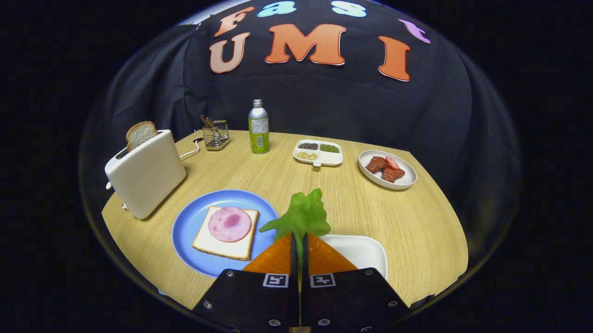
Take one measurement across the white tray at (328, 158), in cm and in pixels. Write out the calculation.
Real size ≈ 16.2 cm
Edge pixels: (294, 150), (343, 156)
Apparent size = sqrt((343 - 294)^2 + (156 - 150)^2) = 49 px
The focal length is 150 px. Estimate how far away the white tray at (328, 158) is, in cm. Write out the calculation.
Depth = focal length * real size / apparent size = 150 * 16.2 / 49 = 49.6 cm
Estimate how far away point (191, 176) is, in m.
0.360
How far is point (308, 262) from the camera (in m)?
0.087
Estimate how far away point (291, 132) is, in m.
0.735
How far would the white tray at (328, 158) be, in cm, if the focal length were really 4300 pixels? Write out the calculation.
Depth = focal length * real size / apparent size = 4300 * 16.2 / 49 = 1421.6 cm
